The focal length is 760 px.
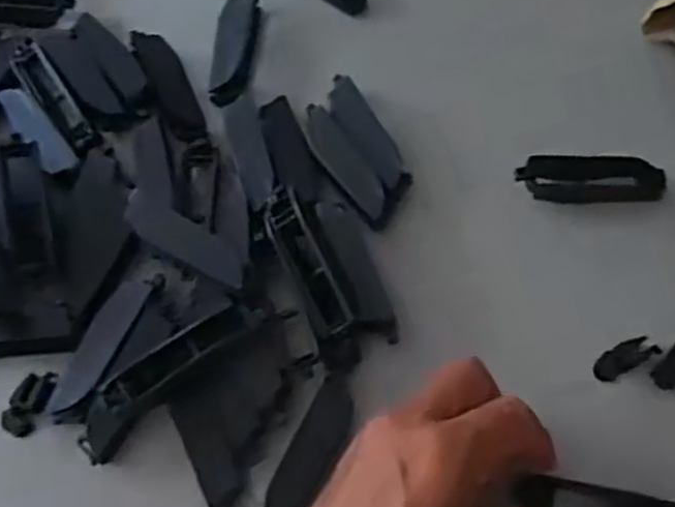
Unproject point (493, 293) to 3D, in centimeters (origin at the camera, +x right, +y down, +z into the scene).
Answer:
(7.5, 1.9, 36.7)

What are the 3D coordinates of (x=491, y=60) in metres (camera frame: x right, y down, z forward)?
(0.088, -0.110, 0.436)

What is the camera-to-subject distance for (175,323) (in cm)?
34.3

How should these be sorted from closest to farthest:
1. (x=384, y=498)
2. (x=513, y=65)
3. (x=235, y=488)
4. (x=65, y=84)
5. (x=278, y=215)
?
(x=384, y=498), (x=235, y=488), (x=278, y=215), (x=65, y=84), (x=513, y=65)

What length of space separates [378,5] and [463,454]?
0.28 m

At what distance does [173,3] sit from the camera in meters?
0.43

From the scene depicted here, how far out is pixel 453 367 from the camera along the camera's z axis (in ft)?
0.97

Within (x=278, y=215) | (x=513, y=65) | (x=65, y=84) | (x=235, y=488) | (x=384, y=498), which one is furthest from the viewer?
(x=513, y=65)

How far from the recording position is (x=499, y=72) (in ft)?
1.42

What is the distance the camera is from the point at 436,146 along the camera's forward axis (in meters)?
0.41

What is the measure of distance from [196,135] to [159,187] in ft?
0.13

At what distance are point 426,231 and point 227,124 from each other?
11.5cm

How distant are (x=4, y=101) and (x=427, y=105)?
0.735ft

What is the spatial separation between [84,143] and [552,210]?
0.24 meters

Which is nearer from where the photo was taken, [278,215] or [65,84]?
[278,215]

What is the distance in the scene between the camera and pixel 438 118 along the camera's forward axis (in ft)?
1.38

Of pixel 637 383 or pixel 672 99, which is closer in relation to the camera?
pixel 637 383

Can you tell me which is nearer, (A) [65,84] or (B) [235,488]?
(B) [235,488]

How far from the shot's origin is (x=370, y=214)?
1.200 feet

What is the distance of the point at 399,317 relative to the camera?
1.161 ft

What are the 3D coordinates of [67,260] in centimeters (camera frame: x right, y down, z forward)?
(-12.5, 0.3, 35.3)

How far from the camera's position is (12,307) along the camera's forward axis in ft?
1.09

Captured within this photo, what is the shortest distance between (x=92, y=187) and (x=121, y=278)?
0.05 metres
